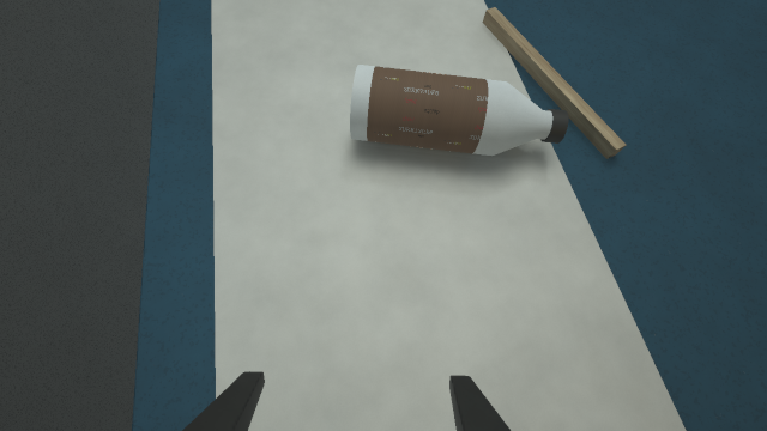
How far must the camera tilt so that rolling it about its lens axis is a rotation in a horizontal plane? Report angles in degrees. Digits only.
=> 25
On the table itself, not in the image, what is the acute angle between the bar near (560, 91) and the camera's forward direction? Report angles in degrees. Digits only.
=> 33
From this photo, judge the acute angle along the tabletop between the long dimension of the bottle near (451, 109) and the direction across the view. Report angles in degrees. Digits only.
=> 7
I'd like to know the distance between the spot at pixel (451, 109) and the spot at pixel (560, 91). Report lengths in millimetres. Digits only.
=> 153
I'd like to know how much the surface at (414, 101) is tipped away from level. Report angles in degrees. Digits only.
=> 29
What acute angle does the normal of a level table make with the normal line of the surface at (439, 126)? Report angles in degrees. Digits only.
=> 61
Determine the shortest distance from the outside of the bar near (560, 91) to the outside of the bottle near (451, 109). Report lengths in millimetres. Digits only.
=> 42
